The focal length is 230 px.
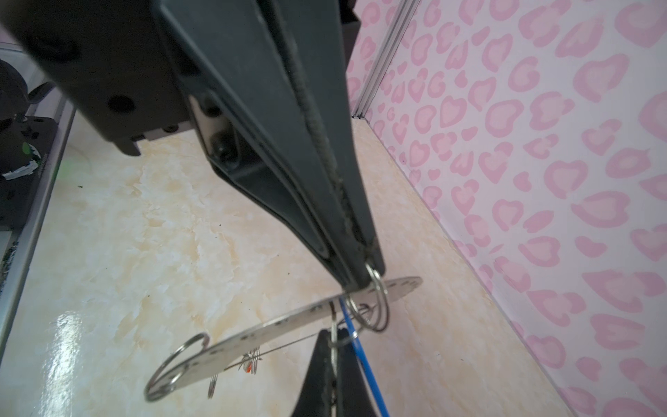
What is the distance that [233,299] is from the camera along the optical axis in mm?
321

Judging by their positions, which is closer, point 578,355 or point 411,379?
point 411,379

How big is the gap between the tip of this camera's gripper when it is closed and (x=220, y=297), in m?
0.274

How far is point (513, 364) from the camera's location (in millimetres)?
422

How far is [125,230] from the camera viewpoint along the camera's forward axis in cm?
32.4

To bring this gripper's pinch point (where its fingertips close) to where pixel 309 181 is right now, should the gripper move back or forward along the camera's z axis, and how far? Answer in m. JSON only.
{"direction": "back", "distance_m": 0.036}

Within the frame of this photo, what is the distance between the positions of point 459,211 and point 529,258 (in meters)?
0.165

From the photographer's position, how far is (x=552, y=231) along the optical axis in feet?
1.442

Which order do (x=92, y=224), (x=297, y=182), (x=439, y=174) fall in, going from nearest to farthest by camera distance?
(x=297, y=182) → (x=92, y=224) → (x=439, y=174)

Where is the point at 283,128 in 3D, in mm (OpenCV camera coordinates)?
(-11, -18, 56)

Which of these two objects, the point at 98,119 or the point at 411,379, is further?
the point at 411,379

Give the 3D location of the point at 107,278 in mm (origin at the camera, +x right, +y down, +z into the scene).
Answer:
(-273, 79, 284)

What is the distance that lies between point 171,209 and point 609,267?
713 mm

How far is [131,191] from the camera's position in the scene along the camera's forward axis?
0.360 meters

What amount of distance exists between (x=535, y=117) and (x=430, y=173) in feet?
0.791

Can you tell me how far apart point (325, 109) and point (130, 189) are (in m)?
0.433

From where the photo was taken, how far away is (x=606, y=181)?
380mm

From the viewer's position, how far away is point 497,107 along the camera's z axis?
50.1cm

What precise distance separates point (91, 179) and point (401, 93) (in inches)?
29.04

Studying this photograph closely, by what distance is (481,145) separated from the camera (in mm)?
534

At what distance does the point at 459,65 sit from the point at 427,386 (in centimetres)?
63.3

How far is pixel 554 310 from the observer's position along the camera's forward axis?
0.443m

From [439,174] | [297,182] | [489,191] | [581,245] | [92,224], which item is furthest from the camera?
[439,174]

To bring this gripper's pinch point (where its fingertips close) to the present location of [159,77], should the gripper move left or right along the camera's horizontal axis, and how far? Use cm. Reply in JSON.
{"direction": "left", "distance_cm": 5.0}

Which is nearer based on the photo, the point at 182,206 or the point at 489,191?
the point at 182,206

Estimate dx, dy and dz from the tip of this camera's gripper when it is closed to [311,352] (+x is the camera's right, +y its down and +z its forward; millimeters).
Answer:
(-27, 130, 221)

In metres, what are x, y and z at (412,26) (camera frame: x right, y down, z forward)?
(0.230, -0.488, 0.666)
